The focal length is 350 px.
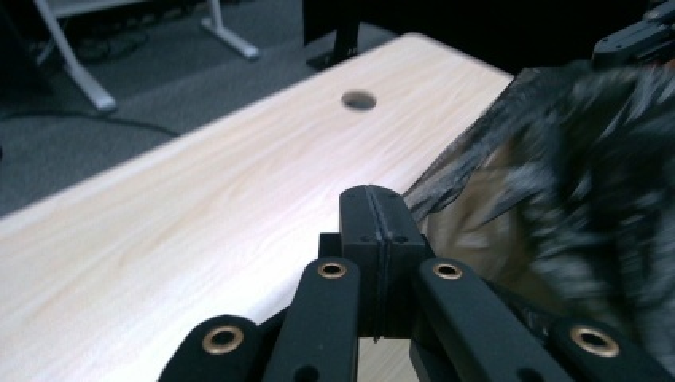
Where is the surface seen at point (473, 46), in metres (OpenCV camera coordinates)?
(0.521, -0.554, 1.317)

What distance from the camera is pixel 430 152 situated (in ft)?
1.400

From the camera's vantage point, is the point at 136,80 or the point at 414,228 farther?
the point at 136,80

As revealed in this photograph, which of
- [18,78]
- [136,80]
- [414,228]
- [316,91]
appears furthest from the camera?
[136,80]

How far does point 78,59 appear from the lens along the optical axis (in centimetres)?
166.6

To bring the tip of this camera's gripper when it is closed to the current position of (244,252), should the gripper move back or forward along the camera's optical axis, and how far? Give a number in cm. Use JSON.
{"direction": "forward", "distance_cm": 20.1}

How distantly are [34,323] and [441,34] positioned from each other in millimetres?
1516

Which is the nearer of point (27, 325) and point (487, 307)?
point (487, 307)

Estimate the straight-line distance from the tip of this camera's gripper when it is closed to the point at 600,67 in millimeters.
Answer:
208

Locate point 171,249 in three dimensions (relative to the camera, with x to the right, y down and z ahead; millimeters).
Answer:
(-151, 52, 311)

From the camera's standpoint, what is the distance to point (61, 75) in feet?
5.179

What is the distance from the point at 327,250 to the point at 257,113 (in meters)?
0.389

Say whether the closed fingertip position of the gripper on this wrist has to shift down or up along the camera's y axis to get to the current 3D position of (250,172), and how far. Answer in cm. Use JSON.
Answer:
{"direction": "up", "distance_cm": 2.8}

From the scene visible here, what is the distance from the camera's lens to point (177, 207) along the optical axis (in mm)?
342

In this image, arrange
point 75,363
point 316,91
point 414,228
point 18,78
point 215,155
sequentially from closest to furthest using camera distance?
point 414,228 → point 75,363 → point 215,155 → point 316,91 → point 18,78

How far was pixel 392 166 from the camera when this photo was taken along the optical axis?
40.4cm

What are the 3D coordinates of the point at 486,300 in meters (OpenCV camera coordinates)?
(0.027, 0.020, 0.063)

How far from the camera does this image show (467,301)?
6.2 centimetres

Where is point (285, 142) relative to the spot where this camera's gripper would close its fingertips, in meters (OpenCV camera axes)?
(-0.072, -0.066, 0.304)

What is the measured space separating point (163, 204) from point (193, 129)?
1.158m

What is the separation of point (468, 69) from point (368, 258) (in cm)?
57.5

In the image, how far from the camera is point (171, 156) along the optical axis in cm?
38.6

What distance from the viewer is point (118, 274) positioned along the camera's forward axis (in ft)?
0.955

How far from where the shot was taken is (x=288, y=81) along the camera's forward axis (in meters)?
1.669

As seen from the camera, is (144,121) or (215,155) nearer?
(215,155)

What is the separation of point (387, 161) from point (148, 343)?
29.2 centimetres

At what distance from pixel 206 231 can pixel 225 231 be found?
0.018 m
